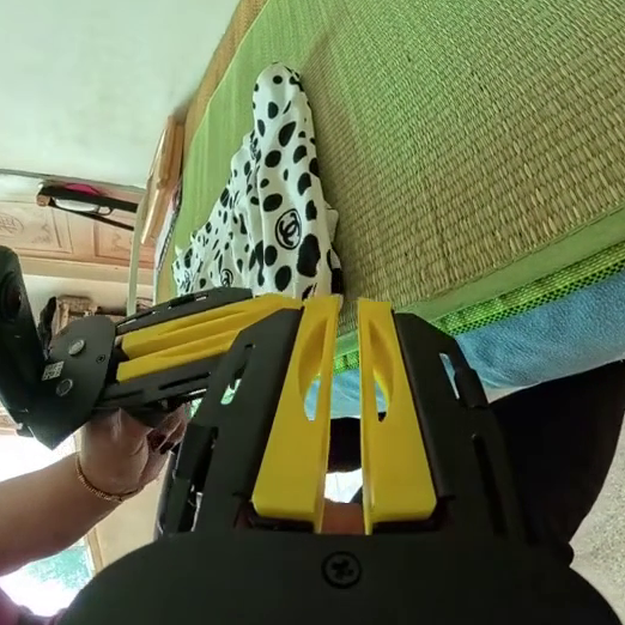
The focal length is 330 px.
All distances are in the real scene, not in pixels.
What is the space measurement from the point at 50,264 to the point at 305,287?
8.085 feet

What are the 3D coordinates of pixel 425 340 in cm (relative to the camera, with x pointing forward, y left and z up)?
(9.8, -3.4, -0.9)

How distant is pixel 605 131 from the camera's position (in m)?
0.10

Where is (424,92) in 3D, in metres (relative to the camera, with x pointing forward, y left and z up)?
(0.191, -0.074, 0.151)

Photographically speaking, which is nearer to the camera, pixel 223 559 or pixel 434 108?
pixel 223 559

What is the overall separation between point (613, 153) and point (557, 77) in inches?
2.15

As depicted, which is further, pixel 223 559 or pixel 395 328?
pixel 395 328

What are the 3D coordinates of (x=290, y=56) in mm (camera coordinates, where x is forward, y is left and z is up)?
(389, 37, 357)

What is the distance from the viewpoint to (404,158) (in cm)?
20.5

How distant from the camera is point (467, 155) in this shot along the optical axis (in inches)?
6.36

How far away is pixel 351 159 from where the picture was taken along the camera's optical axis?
0.837 feet

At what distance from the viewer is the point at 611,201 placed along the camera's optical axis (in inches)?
3.83

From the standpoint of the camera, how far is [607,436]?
241 millimetres

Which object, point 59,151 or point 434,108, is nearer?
point 434,108

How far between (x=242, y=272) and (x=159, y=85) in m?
0.95

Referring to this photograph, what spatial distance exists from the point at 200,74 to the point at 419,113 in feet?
3.45

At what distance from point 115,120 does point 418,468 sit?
140.4cm

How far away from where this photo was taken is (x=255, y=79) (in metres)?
0.49

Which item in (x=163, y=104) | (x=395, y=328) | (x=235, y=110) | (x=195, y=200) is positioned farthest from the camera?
(x=163, y=104)

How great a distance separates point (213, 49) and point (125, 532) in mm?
3597

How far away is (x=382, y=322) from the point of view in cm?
10.7

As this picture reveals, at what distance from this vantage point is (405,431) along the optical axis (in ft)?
0.24

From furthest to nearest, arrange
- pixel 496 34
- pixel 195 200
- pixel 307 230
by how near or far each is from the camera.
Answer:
pixel 195 200
pixel 307 230
pixel 496 34
